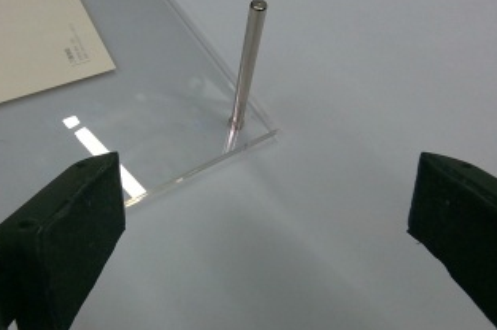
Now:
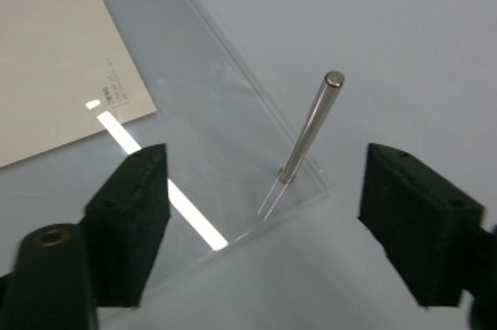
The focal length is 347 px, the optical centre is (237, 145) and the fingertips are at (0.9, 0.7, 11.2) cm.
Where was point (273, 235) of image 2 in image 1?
[224, 175]
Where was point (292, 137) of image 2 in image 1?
[235, 82]
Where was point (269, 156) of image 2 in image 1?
[219, 108]
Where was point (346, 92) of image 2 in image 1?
[295, 56]
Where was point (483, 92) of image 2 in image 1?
[417, 58]
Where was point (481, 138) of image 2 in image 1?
[416, 94]
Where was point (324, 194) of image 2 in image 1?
[271, 139]
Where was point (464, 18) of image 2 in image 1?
[402, 1]
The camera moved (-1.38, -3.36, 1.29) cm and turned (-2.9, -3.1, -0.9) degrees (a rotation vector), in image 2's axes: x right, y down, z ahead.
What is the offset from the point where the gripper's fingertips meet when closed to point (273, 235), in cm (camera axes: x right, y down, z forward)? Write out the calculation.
In image 1: (224, 175)
Lens distortion: small
With the camera's turn undone = (224, 175) rotated by (2.9, 3.1, 0.9) degrees = (242, 157)
Shift in y = 157 - 235 = -78 px
Pixels from centre = 157 - 145 = 12 px
Depth = (focal length · move down - pixels from centre · move ahead) / shift = (347 · (-3.36) - 12 · 1.29) / (-78) = (-1165.92 - 15.48) / (-78) = -1181.4 / (-78) = 15.1 cm
Right of the camera = (x - centre x) · depth / focal length = (273 - 237) · 15.1 / 347 = 1.6 cm
Down from the camera = (y - centre y) · depth / focal length = (235 - 145) · 15.1 / 347 = 3.9 cm
From the fingertips = (right, down, depth) - fingertips = (1.6, 3.9, 15.1) - (0.9, 0.7, 11.2) = (0.7, 3.2, 3.9) cm
Would the fingertips close on that exact spot? no
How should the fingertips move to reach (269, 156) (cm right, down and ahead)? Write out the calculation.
In image 1: (219, 108)
Lens distortion: small
With the camera's turn undone = (219, 108) rotated by (2.9, 3.1, 0.9) degrees = (238, 90)
Shift in y = 90 - 156 = -66 px
Pixels from centre = 90 - 145 = -55 px
Depth = (focal length · move down - pixels from centre · move ahead) / shift = (347 · (-3.36) - (-55) · 1.29) / (-66) = (-1165.92 - (-70.95)) / (-66) = -1094.97 / (-66) = 16.6 cm
Right of the camera = (x - centre x) · depth / focal length = (269 - 237) · 16.6 / 347 = 1.5 cm
Down from the camera = (y - centre y) · depth / focal length = (156 - 145) · 16.6 / 347 = 0.5 cm
From the fingertips = (right, down, depth) - fingertips = (1.5, 0.5, 16.6) - (0.9, 0.7, 11.2) = (0.6, -0.2, 5.4) cm
Would the fingertips close on that exact spot? no
